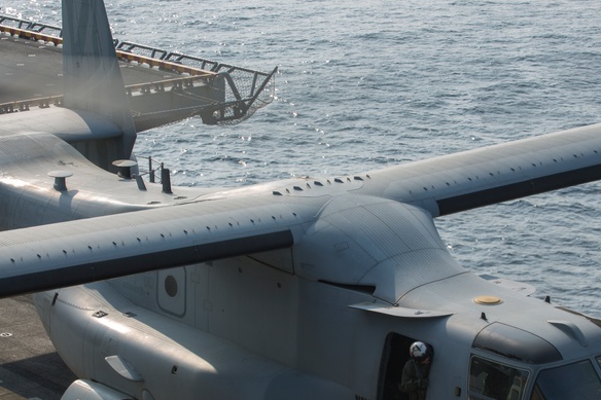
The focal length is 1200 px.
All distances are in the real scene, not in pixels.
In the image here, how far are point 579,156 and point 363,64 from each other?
50567 mm

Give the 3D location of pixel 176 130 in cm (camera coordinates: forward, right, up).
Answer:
(7227, -743, 419)

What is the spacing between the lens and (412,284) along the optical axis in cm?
2146

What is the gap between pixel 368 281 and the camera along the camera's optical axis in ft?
71.3

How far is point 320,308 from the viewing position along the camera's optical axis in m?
22.1

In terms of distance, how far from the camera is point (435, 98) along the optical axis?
72.3 m

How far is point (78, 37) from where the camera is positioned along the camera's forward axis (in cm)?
3220

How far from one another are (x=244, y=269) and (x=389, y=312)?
3.82m

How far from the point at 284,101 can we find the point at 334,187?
161 ft

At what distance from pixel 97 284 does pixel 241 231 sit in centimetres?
600

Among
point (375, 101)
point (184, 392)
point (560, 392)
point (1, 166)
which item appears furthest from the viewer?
point (375, 101)

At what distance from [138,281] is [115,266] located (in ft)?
17.8

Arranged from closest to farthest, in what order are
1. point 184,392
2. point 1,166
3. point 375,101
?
point 184,392, point 1,166, point 375,101

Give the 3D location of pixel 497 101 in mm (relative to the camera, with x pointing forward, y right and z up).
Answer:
(70320, 11440, 5727)

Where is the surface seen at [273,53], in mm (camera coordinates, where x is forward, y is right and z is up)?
(78157, -1763, 9423)

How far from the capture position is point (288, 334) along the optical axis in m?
22.7

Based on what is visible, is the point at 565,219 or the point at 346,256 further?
the point at 565,219

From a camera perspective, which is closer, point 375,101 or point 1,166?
point 1,166

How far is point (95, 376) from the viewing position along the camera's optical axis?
82.2 ft

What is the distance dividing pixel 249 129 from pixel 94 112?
124 ft

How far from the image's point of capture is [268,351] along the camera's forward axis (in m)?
23.2

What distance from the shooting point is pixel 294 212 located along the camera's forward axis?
22.8 meters

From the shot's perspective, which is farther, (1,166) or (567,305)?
(567,305)
